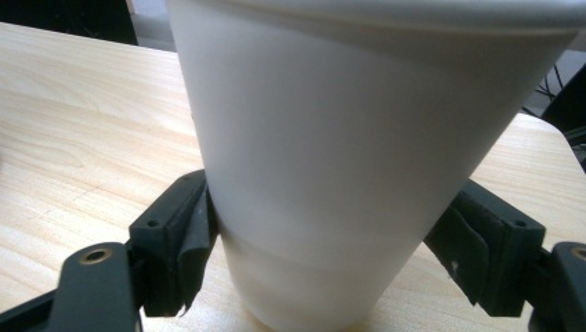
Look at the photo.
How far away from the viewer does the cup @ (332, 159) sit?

4.6 cm

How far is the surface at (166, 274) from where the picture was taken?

6.4 cm

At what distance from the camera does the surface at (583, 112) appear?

91.4 cm

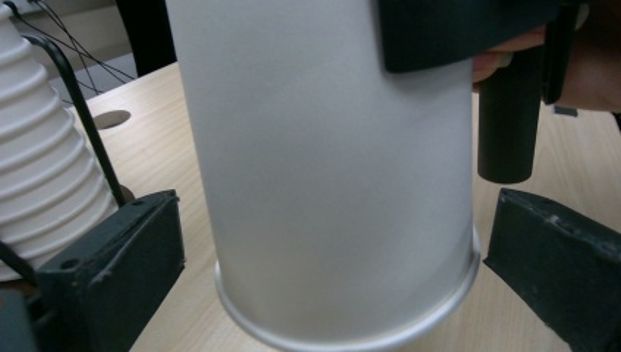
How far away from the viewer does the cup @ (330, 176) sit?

6.2 cm

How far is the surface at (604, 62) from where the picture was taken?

13.2 cm

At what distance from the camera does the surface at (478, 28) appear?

5.3 cm

